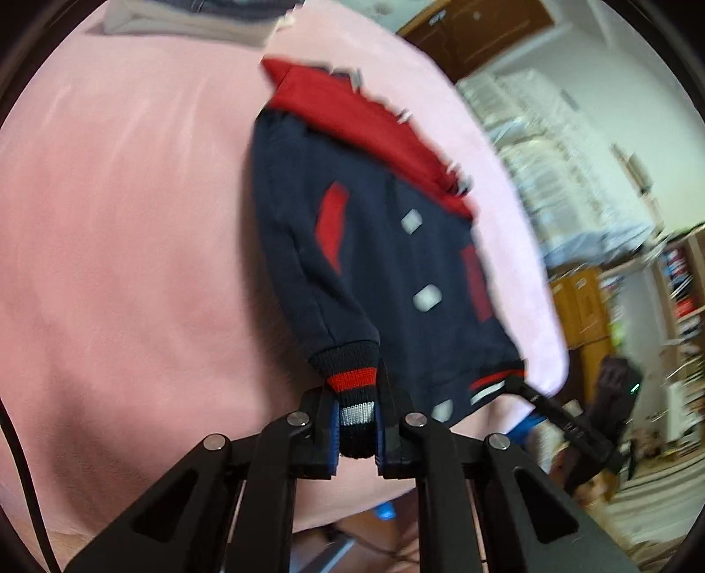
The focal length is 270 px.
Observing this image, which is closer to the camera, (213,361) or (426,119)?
(213,361)

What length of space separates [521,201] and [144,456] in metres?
1.538

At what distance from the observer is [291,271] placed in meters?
0.118

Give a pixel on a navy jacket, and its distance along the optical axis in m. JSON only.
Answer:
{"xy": [378, 246], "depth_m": 0.196}

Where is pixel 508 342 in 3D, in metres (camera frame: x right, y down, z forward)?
(0.178, 0.049, 0.266)

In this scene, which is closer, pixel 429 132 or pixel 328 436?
pixel 328 436

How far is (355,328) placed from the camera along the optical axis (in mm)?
112

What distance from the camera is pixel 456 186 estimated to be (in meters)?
0.319

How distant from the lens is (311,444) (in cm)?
6.7

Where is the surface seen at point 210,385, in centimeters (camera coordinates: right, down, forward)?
(-6.4, 4.0, 10.8)

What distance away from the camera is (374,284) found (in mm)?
183

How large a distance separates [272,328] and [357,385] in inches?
2.52

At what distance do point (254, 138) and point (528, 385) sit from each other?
1.125ft

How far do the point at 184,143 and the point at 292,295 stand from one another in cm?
13.1

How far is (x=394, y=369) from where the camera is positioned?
6.46 inches

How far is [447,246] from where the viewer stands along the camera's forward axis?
0.264m

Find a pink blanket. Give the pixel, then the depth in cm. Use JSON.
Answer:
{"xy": [123, 246], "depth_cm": 9.5}

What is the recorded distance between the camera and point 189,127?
134 millimetres

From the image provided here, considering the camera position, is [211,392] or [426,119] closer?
[211,392]
